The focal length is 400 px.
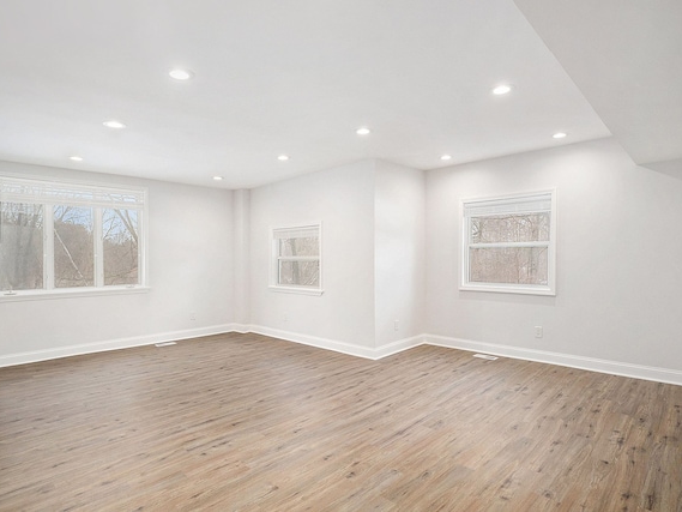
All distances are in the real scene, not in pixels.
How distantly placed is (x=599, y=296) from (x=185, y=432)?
4396 mm

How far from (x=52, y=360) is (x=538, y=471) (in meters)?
5.82

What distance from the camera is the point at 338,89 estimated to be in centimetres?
303

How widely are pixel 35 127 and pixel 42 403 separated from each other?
2613 millimetres

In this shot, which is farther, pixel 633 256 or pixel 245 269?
pixel 245 269

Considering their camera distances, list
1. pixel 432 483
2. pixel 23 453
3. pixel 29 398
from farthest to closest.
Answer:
pixel 29 398 → pixel 23 453 → pixel 432 483

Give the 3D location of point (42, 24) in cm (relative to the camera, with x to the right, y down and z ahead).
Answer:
(-161, -125, 216)

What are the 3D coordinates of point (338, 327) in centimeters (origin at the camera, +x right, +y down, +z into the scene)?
(-3, 102, 568)

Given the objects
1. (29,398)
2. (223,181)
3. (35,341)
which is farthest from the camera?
(223,181)

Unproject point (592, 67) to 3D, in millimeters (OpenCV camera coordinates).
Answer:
(1301, -972, 2068)

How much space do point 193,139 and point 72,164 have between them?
232cm

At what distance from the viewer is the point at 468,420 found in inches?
127

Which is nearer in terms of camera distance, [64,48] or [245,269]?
[64,48]

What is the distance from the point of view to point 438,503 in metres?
2.14

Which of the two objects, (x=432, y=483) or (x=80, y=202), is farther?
(x=80, y=202)

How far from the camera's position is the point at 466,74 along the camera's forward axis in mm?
2784

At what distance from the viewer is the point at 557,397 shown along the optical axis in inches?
145

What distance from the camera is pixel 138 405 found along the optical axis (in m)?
3.64

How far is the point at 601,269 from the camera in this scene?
4.45m

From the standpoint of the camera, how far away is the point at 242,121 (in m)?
3.74

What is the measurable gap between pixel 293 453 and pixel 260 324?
4485 millimetres

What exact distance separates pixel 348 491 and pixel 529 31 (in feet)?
9.08

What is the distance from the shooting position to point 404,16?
2091 mm
